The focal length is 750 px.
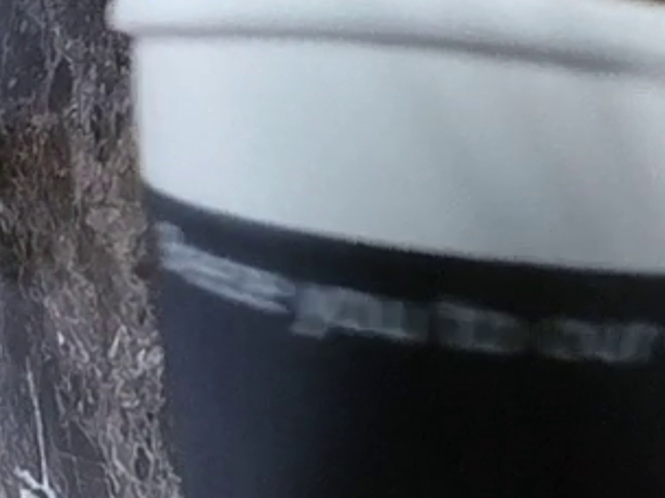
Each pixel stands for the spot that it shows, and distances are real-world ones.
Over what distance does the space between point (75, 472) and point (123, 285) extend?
71 mm

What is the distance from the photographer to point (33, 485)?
249 millimetres

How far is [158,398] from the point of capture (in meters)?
0.20

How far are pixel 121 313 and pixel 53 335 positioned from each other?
0.04 m

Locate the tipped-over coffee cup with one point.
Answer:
(480, 400)

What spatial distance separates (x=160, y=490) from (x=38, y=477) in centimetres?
7.6

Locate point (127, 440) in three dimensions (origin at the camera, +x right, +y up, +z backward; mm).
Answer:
(-60, -54, -207)

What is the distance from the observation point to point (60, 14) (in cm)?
23.0

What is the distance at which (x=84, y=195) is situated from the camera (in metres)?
0.22

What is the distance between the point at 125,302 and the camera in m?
0.20

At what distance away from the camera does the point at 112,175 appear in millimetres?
207

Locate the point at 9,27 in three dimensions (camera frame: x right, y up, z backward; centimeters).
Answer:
(-12.1, 8.1, -25.4)

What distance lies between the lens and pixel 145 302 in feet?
0.65

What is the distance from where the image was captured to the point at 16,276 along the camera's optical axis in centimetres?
24.8
